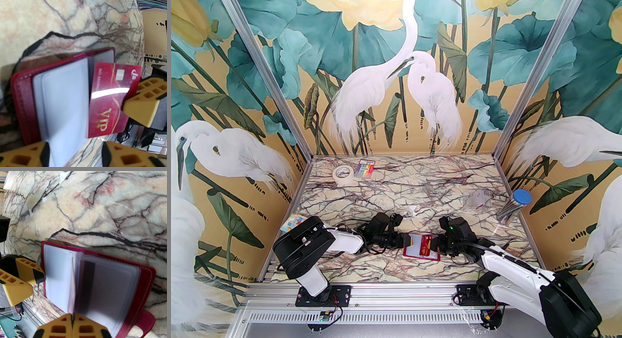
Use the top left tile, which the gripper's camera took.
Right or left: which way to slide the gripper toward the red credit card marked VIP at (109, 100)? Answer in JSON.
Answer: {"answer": "right"}
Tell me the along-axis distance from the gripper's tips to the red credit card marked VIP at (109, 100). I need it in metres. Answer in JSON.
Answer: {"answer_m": 0.049}
